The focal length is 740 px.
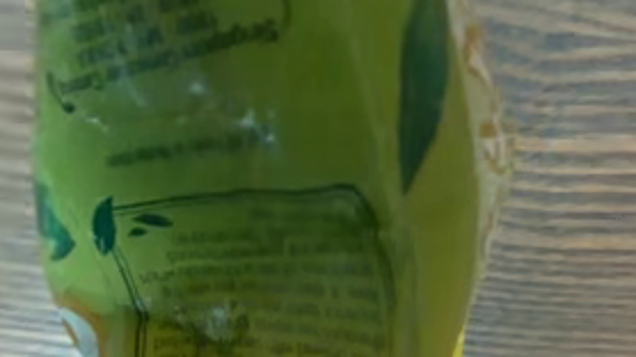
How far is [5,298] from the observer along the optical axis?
0.155 metres

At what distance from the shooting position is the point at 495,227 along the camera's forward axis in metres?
0.150

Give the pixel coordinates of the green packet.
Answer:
[261, 138]

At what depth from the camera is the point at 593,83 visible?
143 millimetres

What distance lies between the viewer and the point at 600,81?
0.468 feet

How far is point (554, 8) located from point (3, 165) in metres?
0.110

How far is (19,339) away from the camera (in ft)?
0.519

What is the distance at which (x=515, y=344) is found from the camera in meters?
0.160

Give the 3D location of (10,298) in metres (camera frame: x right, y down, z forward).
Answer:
(-0.066, 0.026, 0.155)

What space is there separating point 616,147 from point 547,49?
2.4 cm

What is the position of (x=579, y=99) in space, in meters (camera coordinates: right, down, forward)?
(0.049, -0.015, 0.144)

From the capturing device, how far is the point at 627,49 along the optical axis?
14.1cm

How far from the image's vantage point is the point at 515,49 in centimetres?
14.1
